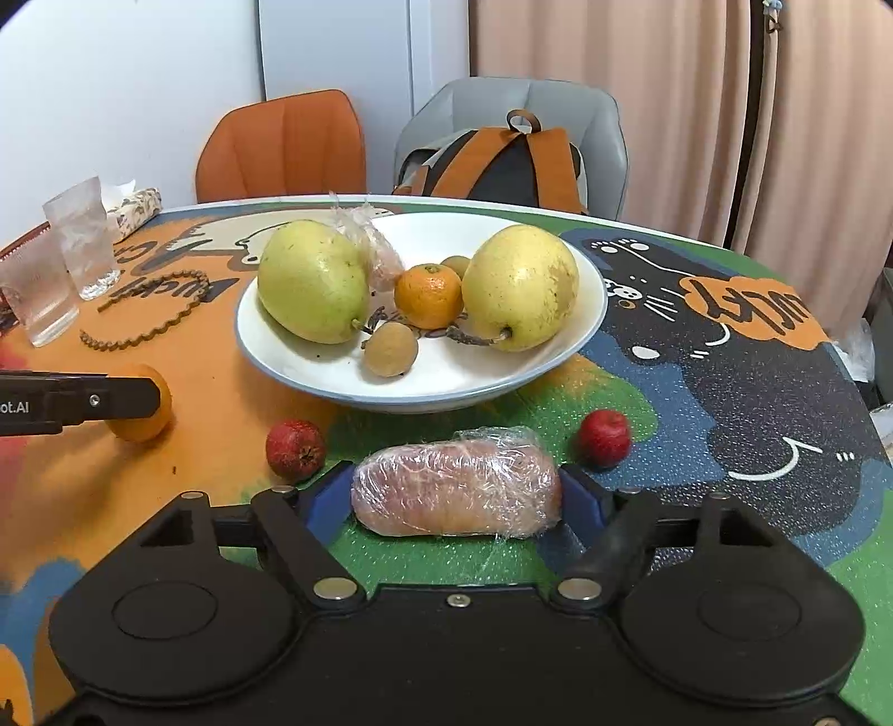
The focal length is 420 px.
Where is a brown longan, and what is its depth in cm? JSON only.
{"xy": [392, 349], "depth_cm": 19.9}
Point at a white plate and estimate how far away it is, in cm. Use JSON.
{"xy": [447, 376], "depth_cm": 21.1}
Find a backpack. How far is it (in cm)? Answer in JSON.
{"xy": [509, 165], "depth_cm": 65.9}
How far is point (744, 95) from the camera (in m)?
0.904
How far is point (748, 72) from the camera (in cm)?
84.7
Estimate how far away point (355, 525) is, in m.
0.145
